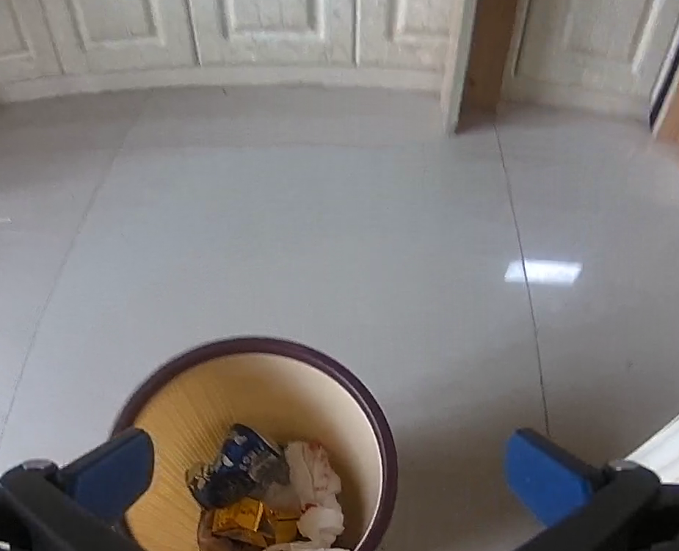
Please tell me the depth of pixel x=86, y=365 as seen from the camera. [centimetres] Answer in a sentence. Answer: Looking through the camera, pixel x=86, y=365 is about 75.4 cm away.
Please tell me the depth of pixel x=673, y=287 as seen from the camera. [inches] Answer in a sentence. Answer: The distance between the lens and pixel x=673, y=287 is 32.8 in.
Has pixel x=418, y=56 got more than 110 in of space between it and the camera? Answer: no
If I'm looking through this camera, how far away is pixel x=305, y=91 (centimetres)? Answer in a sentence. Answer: Looking through the camera, pixel x=305, y=91 is about 116.4 cm away.
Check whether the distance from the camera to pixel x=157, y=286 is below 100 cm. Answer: yes
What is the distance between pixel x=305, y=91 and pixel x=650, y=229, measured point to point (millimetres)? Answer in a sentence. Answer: The distance from pixel x=305, y=91 to pixel x=650, y=229 is 774 mm.
